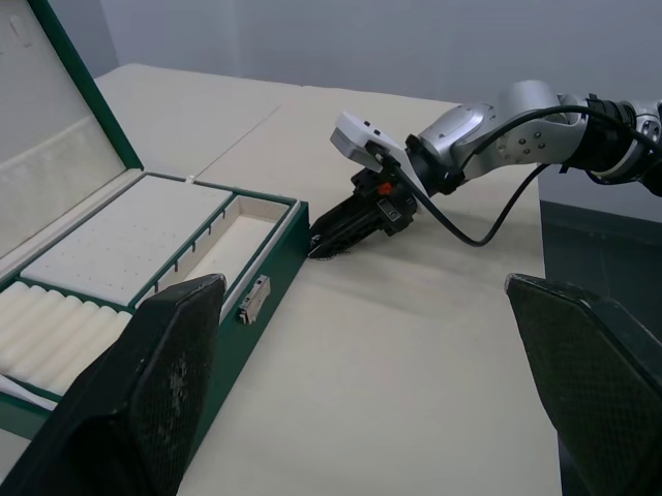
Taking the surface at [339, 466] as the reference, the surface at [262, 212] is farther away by 11.7cm.
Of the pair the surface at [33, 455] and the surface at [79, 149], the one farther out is the surface at [79, 149].
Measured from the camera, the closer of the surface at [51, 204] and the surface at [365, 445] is the surface at [365, 445].
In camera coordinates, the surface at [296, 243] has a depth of 34.0cm.
